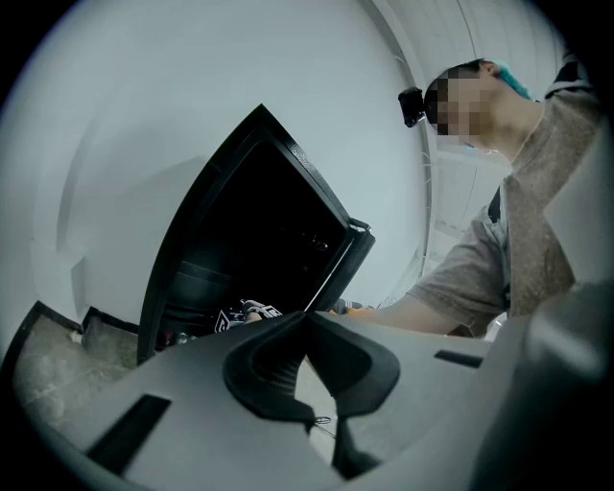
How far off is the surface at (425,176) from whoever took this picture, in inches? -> About 66.3 in.
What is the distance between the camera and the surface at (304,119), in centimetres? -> About 54.4 cm.
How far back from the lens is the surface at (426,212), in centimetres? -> About 228.8 cm.
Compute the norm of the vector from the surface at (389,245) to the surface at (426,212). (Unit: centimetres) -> About 151.1 cm.
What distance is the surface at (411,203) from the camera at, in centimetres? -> About 165.2 cm.
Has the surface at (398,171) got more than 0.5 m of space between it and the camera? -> Yes.
